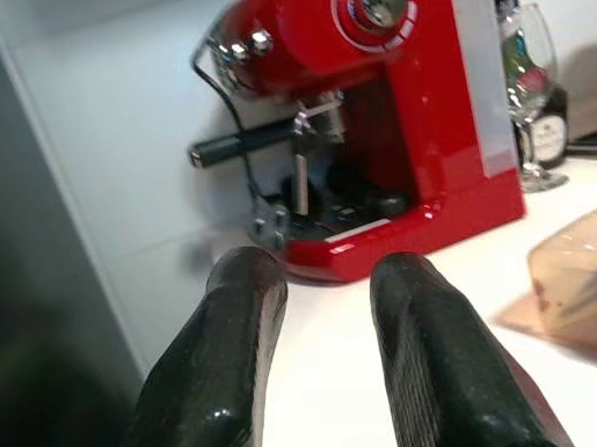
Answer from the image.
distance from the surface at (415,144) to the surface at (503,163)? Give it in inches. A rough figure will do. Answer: About 4 inches
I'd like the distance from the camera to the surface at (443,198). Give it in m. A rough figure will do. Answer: About 0.45 meters
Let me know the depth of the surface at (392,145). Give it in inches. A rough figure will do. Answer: About 18 inches
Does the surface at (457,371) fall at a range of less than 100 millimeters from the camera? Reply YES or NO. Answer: YES
